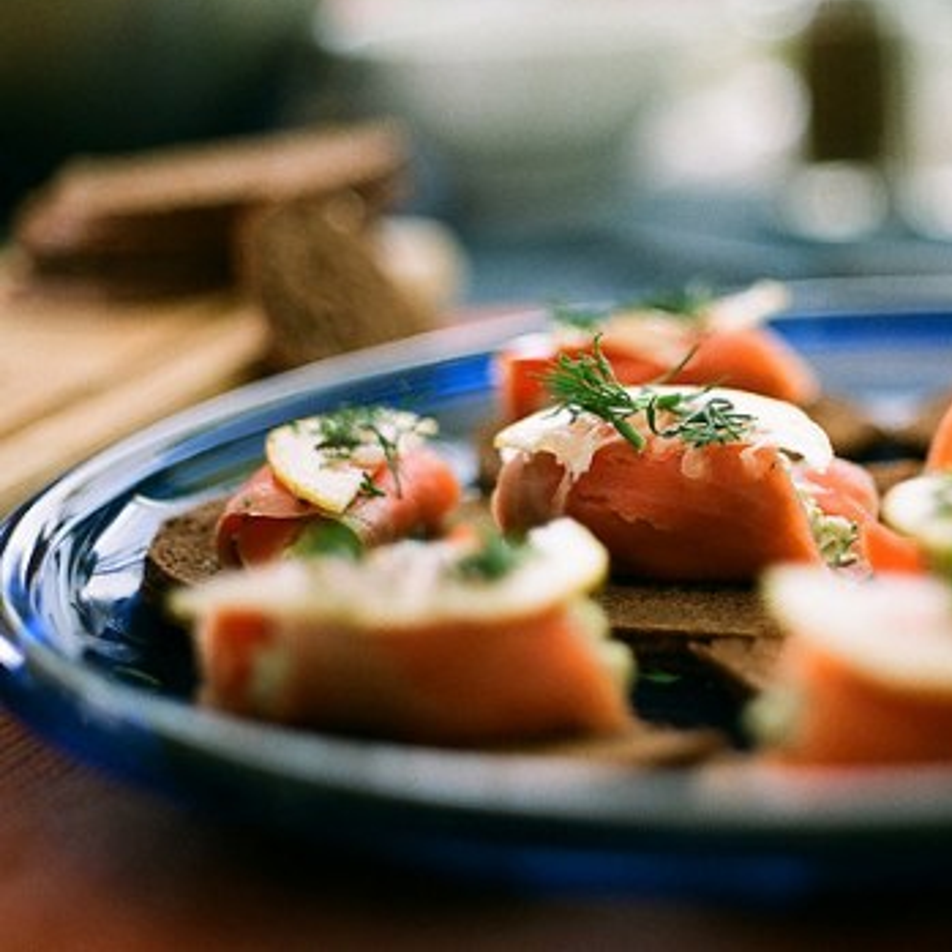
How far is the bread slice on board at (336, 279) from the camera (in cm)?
64.2
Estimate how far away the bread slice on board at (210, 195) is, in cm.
74.2
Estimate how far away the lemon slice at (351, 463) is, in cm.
45.0
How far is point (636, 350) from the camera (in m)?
0.511
